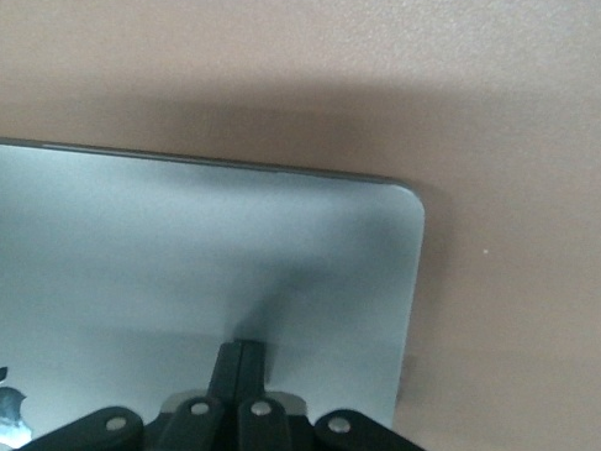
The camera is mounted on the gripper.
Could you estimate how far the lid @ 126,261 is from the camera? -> The lid @ 126,261 sits about 16.0 centimeters away.
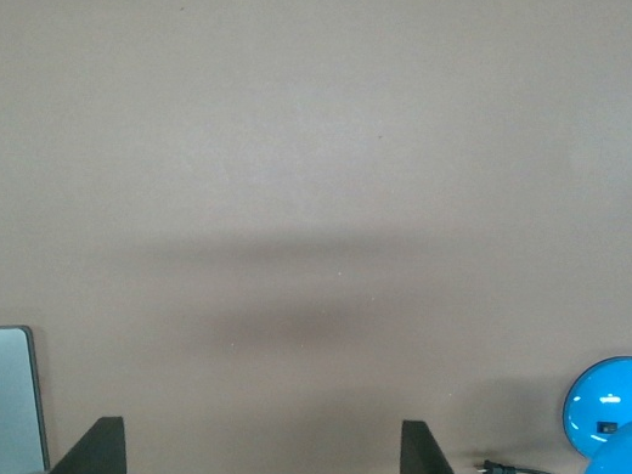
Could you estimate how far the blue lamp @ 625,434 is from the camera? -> The blue lamp @ 625,434 sits about 36.6 centimeters away.
